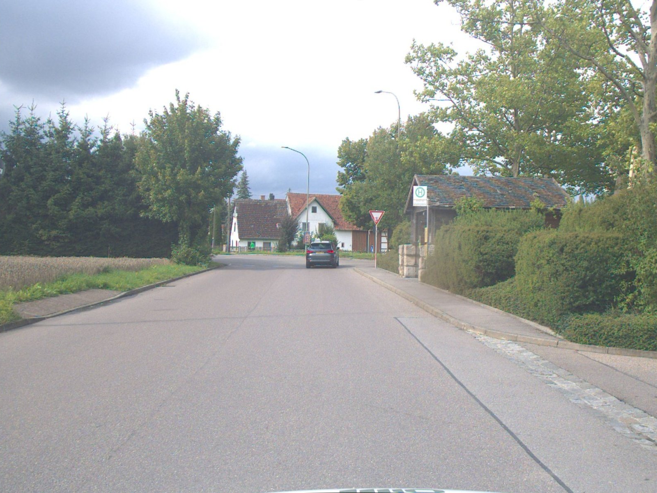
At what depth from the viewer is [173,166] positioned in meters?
38.0

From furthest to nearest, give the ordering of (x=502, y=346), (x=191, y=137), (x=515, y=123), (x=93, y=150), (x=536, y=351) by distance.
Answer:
(x=93, y=150)
(x=191, y=137)
(x=515, y=123)
(x=502, y=346)
(x=536, y=351)

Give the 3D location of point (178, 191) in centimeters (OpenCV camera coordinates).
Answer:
(-833, -290, 3715)

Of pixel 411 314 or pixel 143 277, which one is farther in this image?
pixel 143 277

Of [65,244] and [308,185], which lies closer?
[65,244]

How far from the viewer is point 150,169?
124 ft

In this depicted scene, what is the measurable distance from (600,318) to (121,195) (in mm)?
35497

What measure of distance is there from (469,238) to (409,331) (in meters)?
4.90

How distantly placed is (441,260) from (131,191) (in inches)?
1100

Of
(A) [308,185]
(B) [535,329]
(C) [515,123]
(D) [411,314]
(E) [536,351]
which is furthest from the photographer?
(A) [308,185]

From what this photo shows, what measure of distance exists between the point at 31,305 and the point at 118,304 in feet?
8.89

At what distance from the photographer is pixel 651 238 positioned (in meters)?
9.28

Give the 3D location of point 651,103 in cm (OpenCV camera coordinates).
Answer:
(875, -369, 1757)

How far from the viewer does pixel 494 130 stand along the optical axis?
3357 cm

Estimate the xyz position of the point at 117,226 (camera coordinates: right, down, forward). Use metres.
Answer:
(-12.92, -1.19, 41.18)

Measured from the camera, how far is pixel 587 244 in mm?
10007

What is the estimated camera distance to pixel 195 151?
124 ft

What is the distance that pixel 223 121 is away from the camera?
1597 inches

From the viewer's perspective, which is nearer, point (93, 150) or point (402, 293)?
point (402, 293)

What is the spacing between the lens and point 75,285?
18.4 m

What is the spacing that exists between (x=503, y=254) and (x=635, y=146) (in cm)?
907

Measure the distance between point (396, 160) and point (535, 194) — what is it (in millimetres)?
15704

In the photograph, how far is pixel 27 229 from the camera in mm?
40248
